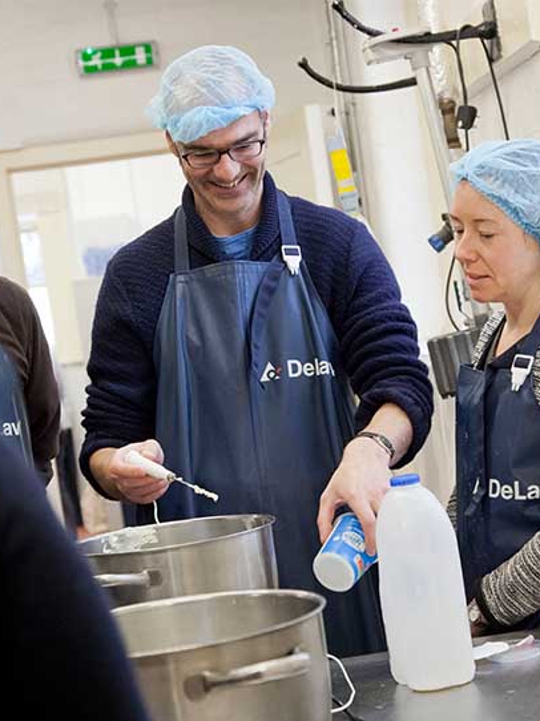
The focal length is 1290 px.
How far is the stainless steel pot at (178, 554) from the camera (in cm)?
135.6
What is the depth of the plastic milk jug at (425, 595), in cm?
147.6
